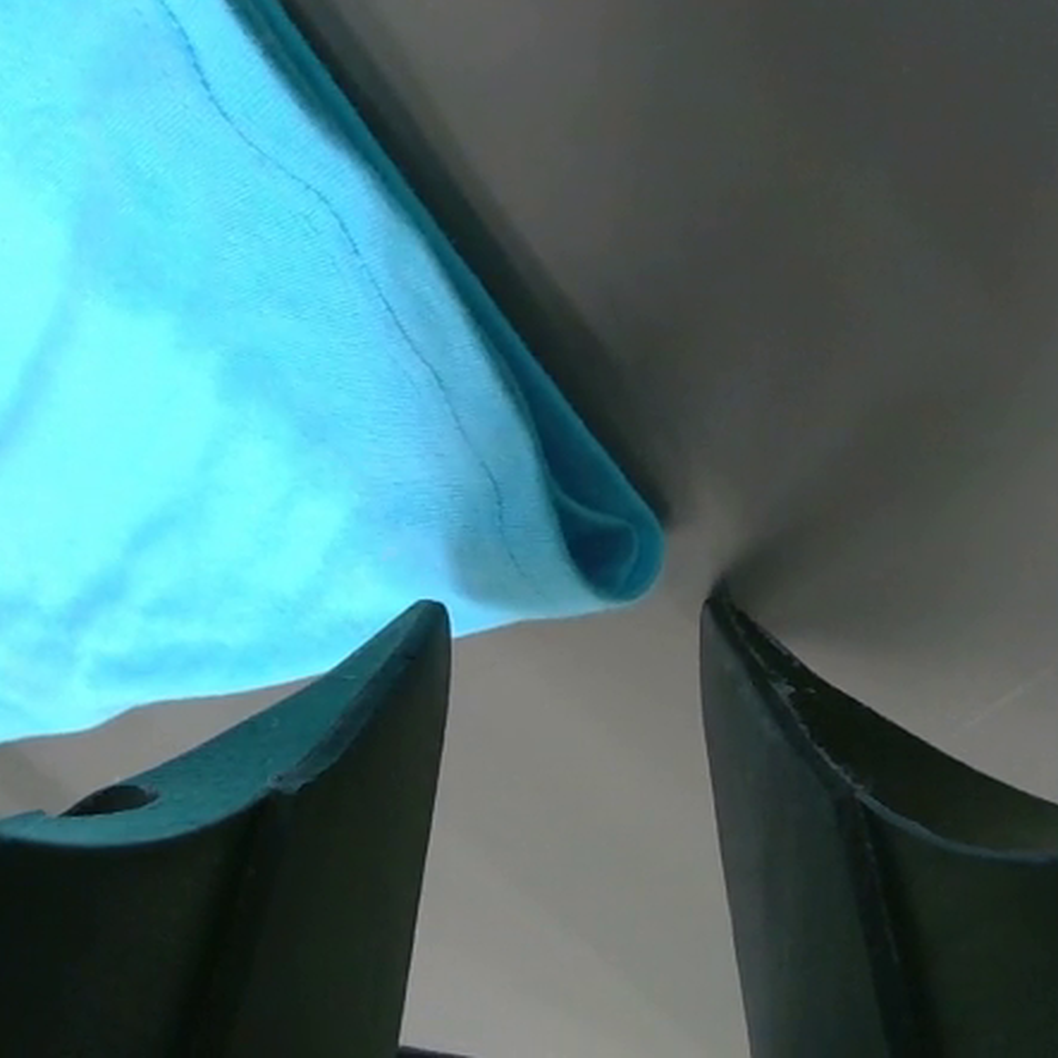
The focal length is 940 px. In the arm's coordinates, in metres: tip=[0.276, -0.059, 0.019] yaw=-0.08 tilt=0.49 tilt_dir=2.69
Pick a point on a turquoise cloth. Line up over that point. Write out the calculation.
Turquoise cloth: at (185, 407)
Spot straight below the gripper: (573, 619)
Gap right in the picture: about -0.080 m
Gap up in the picture: about 0.014 m
Picture right, in the arm's axes = (cos(yaw), sin(yaw)) = (cos(-0.08), sin(-0.08)) = (0.997, -0.080)
Picture up, in the arm's axes = (-sin(yaw), cos(yaw)) = (0.080, 0.997)
Move = gap right * picture right + gap up * picture up = -0.080 * (0.997, -0.080) + 0.014 * (0.080, 0.997) = (-0.079, 0.020) m
Goal = tip + move = (0.276, -0.059) + (-0.079, 0.020) = (0.197, -0.039) m
Distance to move = sqrt((-0.079)^2 + 0.020^2) = 0.081 m
Lined up already (within 0.02 m)? 0.081 >= 0.02, so no
